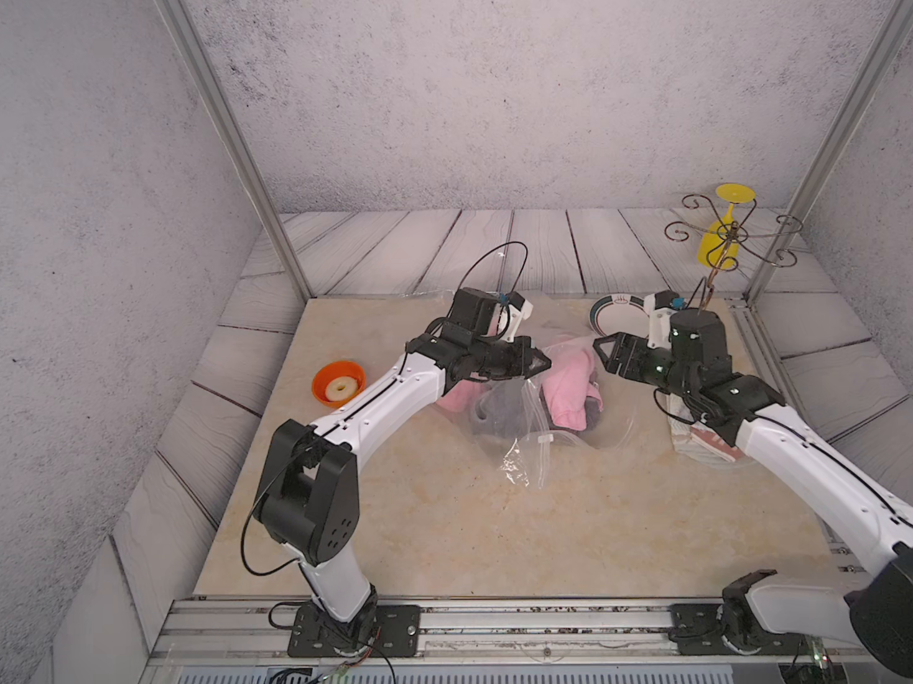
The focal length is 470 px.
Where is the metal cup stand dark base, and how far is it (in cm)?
(733, 234), 90.3 cm
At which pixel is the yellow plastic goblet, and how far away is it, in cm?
(720, 246), 89.9 cm
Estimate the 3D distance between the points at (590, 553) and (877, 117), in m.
0.943
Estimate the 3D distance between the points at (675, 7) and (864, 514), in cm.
79.4
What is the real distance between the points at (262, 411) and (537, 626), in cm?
70.7
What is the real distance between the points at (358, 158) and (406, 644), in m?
0.900
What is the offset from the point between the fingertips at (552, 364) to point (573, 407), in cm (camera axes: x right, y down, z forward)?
4.3, 8.2, 4.5
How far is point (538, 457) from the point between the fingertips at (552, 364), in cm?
16.2
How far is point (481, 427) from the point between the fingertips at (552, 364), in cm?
18.0
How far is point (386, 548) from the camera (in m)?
0.835
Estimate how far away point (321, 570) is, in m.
0.525
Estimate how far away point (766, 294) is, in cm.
122.4
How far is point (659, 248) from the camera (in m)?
1.172
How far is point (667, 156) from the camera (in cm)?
98.7
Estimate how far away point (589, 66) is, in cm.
85.5
